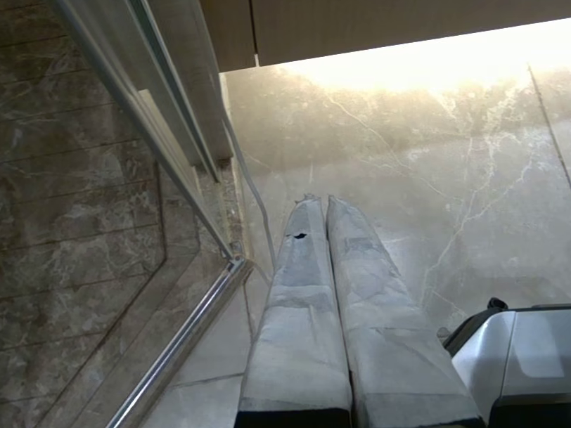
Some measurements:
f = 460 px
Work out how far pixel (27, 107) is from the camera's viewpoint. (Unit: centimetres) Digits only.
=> 81.8
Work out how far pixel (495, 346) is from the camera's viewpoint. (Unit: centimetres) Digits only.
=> 47.8
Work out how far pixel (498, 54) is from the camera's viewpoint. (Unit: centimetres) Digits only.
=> 87.3
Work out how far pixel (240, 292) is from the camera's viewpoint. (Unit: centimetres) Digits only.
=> 73.6
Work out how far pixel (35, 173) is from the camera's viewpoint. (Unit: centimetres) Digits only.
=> 77.8
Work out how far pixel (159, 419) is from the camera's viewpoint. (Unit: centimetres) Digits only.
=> 66.0
